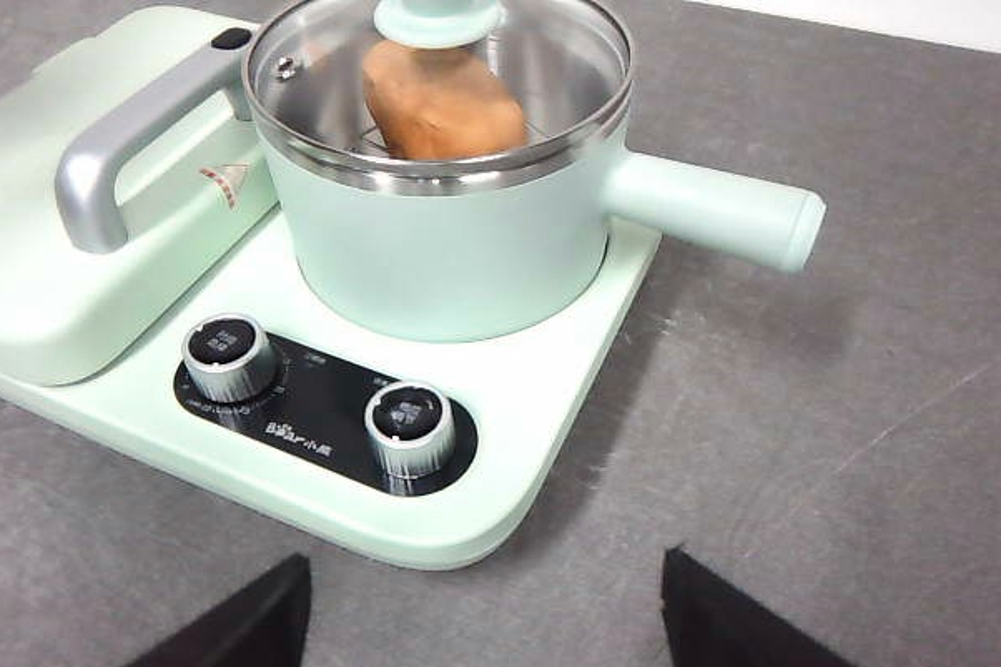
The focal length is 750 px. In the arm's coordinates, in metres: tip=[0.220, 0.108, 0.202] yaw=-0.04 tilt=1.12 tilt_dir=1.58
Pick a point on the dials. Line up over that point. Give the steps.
Dials: pixel (411, 419)
Going straight down, the gripper lands: below the image
Error right in the image ≈ -0.036 m
Error up in the image ≈ 0.123 m
Image right, in the arm's axes = (cos(yaw), sin(yaw)) = (cos(-0.04), sin(-0.04)) = (0.999, -0.040)
Image up, in the arm's axes = (-sin(yaw), cos(yaw)) = (0.040, 0.999)
Move = error right × image right + error up × image up = -0.036 × (0.999, -0.040) + 0.123 × (0.040, 0.999) = (-0.031, 0.124) m
Target = tip + move = (0.220, 0.108) + (-0.031, 0.124) = (0.189, 0.232) m
Distance to move = √((-0.031)² + 0.124²) = 0.128 m
Lined up already (within 0.02 m)? 0.128 ≥ 0.02, so no
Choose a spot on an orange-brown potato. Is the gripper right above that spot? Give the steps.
Orange-brown potato: pixel (441, 103)
Going straight down, the gripper lands: below the image
Error right in the image ≈ -0.021 m
Error up in the image ≈ 0.233 m
Image right, in the arm's axes = (cos(yaw), sin(yaw)) = (cos(-0.04), sin(-0.04)) = (0.999, -0.040)
Image up, in the arm's axes = (-sin(yaw), cos(yaw)) = (0.040, 0.999)
Move = error right × image right + error up × image up = -0.021 × (0.999, -0.040) + 0.233 × (0.040, 0.999) = (-0.012, 0.234) m
Target = tip + move = (0.220, 0.108) + (-0.012, 0.234) = (0.208, 0.342) m
Distance to move = √((-0.012)² + 0.234²) = 0.234 m
Lined up (within 0.02 m)? 0.234 ≥ 0.02, so no
